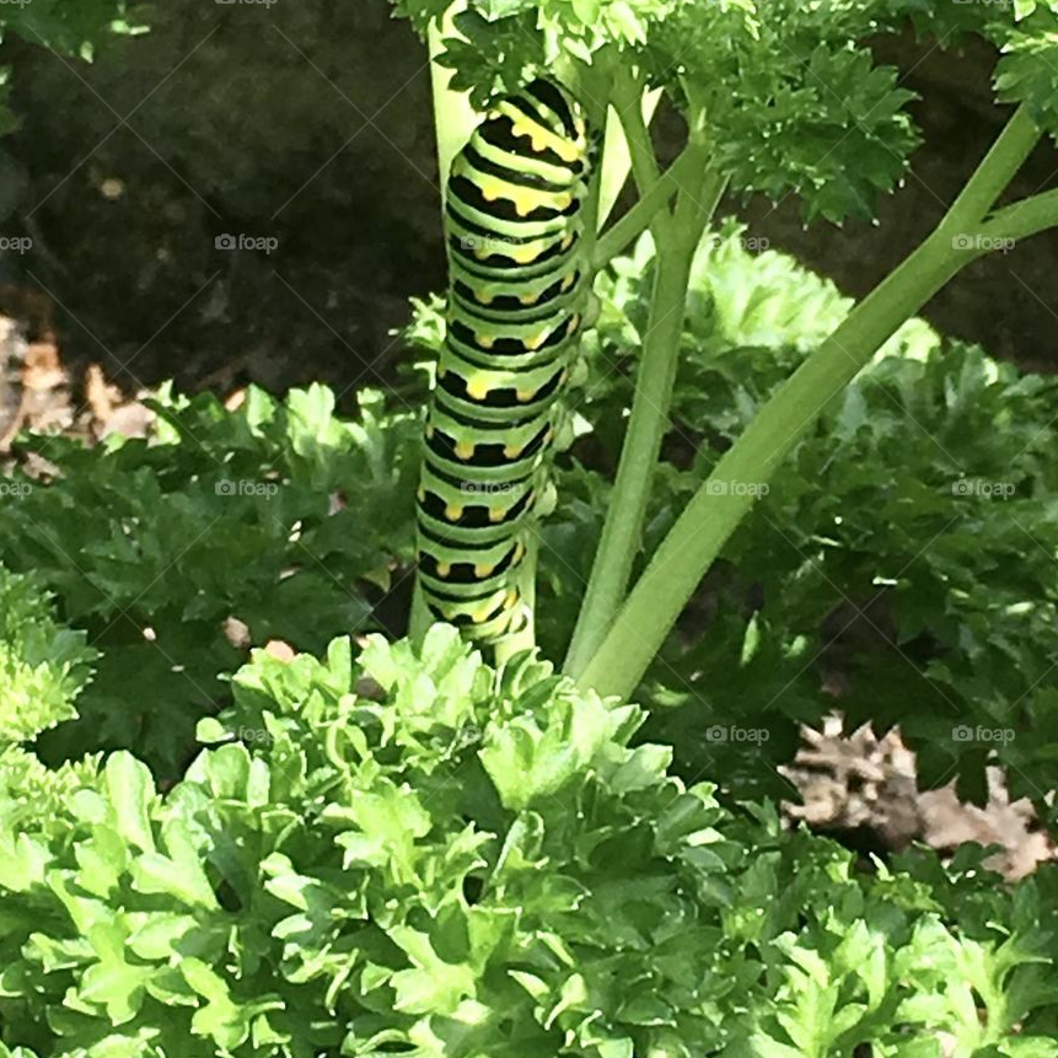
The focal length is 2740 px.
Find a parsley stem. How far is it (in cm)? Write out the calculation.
Pixel: (800, 415)
Edges: (584, 685), (1036, 128)
Apparent span = √((1036 − 584)² + (685 − 128)²) = 717 px
Real span ≈ 5.5 cm
Distance = focal length × real span ÷ apparent span = 2740 × 5.5 ÷ 717 = 21.0 cm
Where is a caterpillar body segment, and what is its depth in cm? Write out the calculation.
Pixel: (503, 354)
Edges: (470, 633), (541, 80)
Apparent span = √((541 − 470)² + (633 − 80)²) = 558 px
Real span ≈ 4.3 cm
Distance = focal length × real span ÷ apparent span = 2740 × 4.3 ÷ 558 = 21.1 cm
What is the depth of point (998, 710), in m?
0.223
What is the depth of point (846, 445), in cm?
23.9
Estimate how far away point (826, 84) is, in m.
0.183
